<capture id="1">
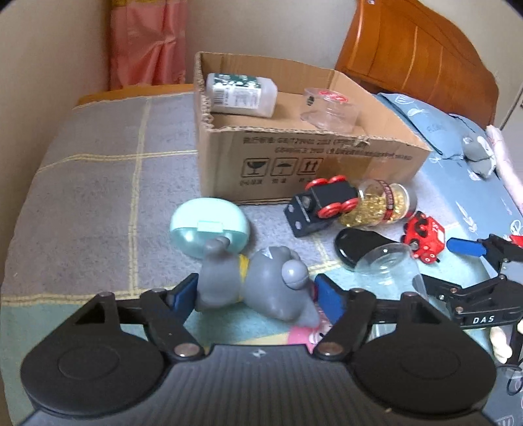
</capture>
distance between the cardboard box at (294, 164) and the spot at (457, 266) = 10.0 inches
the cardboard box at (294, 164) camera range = 7.5 inches
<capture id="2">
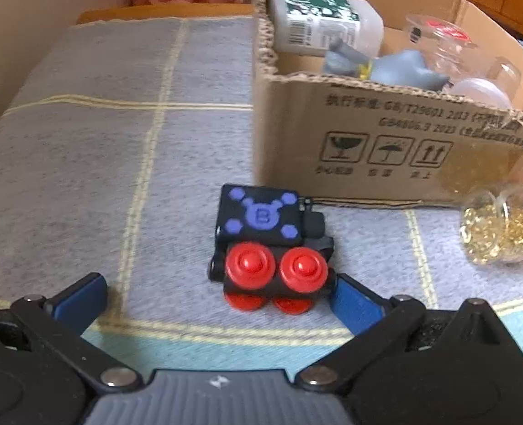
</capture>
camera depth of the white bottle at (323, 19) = 8.4 inches
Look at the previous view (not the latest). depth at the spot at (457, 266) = 9.1 inches
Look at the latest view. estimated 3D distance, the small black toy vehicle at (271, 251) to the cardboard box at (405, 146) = 3.2 inches
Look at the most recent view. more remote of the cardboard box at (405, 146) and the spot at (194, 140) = the spot at (194, 140)
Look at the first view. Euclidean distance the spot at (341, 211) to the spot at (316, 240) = 1.5 inches
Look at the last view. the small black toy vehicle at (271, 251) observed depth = 5.3 inches
